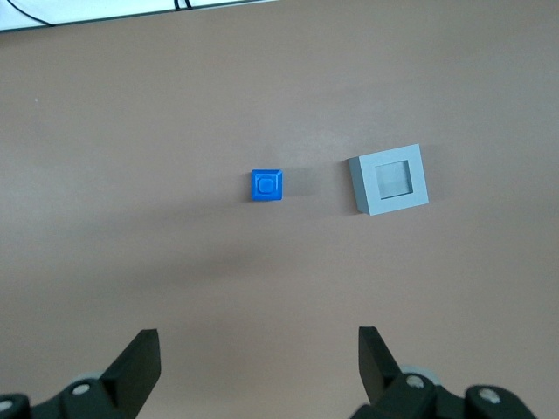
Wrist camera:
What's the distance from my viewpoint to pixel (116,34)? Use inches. 21.6in
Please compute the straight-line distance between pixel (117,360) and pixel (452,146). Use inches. 23.5in
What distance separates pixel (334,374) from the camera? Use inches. 23.8in
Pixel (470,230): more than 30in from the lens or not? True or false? false
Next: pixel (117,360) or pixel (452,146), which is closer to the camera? pixel (117,360)
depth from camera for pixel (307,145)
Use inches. 22.4in
